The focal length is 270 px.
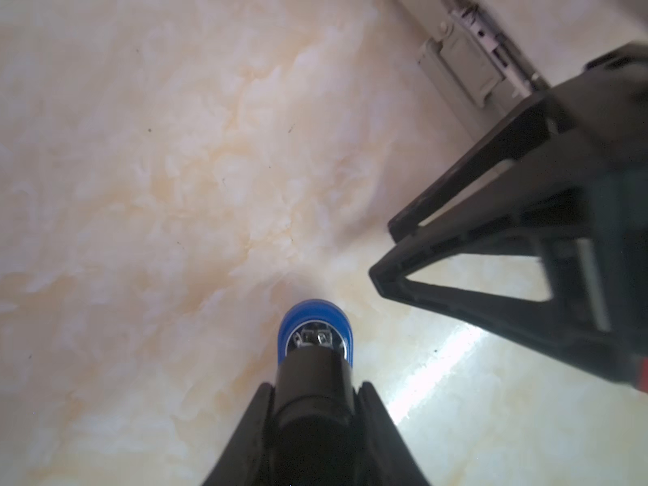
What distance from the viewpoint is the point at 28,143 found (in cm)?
15.0

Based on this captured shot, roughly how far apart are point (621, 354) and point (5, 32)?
1.022ft

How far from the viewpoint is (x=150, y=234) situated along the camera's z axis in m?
0.153

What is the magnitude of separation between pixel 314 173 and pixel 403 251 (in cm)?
8.0

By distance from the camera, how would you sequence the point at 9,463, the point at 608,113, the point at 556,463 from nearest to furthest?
the point at 608,113, the point at 9,463, the point at 556,463

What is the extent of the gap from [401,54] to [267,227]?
13.1cm

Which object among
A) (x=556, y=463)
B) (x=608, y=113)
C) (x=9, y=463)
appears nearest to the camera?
(x=608, y=113)

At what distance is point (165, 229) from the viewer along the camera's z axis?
0.154 metres

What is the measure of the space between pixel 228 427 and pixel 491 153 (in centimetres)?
18.4

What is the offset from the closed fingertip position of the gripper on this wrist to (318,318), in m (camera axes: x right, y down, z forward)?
(0.001, -0.018, 0.034)

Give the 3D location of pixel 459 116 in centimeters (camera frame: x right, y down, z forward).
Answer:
(8.4, -7.4, 17.3)

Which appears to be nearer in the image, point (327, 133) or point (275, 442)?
point (275, 442)

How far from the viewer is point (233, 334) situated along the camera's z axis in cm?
15.5

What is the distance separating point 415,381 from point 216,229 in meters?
0.144

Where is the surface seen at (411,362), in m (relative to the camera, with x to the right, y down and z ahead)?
(0.051, 0.066, 0.163)

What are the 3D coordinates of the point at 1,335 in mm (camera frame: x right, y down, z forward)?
(-179, 48, 144)

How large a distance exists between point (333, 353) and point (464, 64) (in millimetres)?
163

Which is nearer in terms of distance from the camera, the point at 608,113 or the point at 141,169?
the point at 608,113

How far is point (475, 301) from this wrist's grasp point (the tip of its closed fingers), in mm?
69

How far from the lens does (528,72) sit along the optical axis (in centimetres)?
14.8

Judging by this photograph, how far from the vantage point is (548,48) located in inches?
7.08

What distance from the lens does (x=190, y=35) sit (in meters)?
0.160

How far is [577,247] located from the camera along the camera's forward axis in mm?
70

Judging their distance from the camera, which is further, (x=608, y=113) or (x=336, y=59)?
(x=336, y=59)

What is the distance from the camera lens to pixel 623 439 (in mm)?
172

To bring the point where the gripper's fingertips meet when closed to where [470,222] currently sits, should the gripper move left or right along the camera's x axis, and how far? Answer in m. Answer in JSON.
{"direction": "right", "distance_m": 0.047}

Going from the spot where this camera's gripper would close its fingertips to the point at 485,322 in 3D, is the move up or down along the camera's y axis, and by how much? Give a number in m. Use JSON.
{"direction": "up", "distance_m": 0.024}
